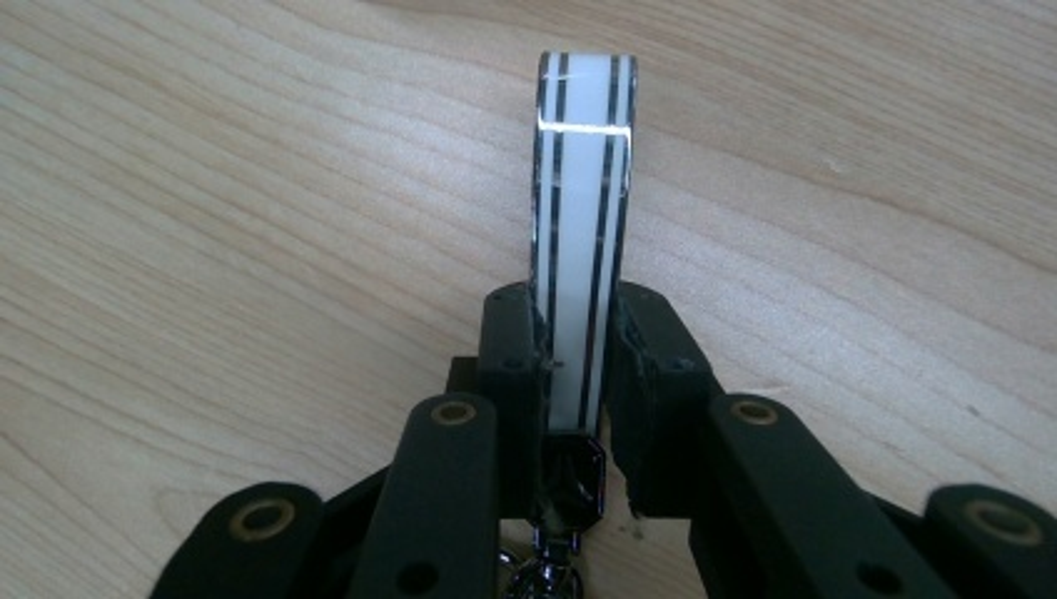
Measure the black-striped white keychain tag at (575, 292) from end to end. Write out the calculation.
Real size: about 6.0 cm
Edges: (567, 429), (589, 55)
Apparent size = sqrt((589 - 567)^2 + (429 - 55)^2) = 375 px
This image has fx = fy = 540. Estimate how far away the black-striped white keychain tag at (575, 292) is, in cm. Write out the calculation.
Distance = focal length * real size / apparent size = 540 * 6.0 / 375 = 8.6 cm
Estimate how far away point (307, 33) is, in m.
0.12
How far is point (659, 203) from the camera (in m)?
0.12
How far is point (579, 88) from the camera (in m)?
0.08
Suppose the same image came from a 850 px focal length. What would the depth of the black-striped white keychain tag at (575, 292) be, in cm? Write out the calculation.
Distance = focal length * real size / apparent size = 850 * 6.0 / 375 = 13.6 cm
